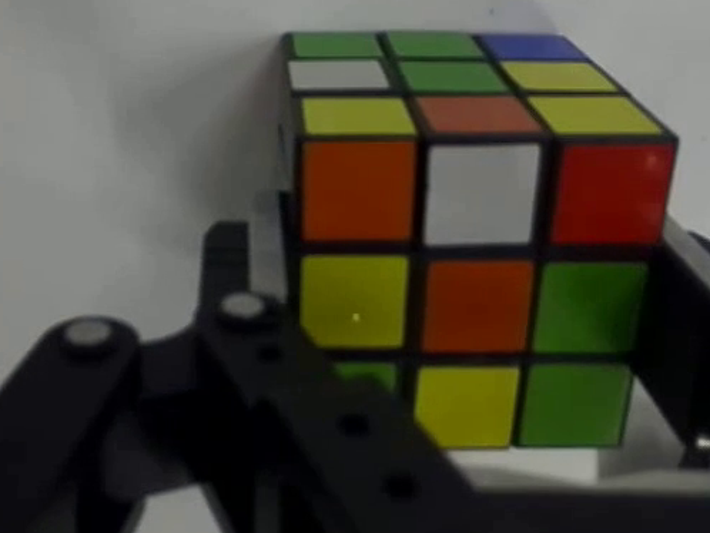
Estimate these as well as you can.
What width must the gripper clear to close on the cube seen at 478,157? Maybe 5.6 centimeters.
What's the camera's distance to the cube seen at 478,157? The cube seen at 478,157 sits about 14.0 centimeters away.
